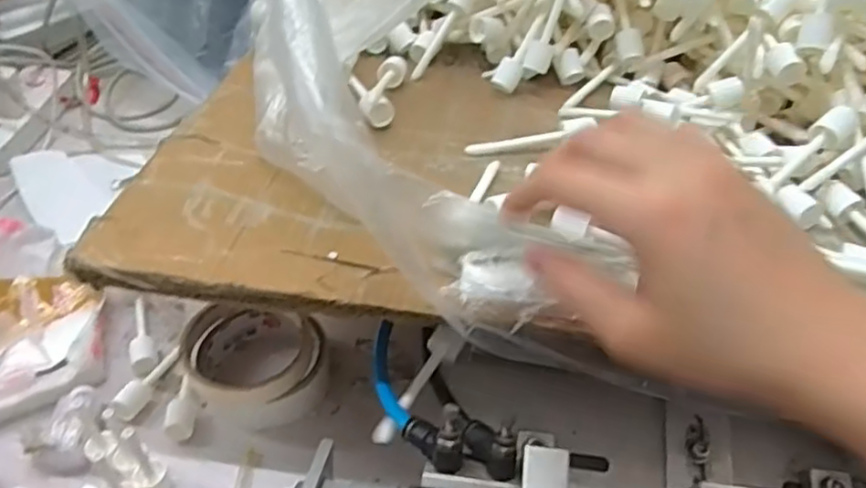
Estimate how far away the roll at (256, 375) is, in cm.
45.4
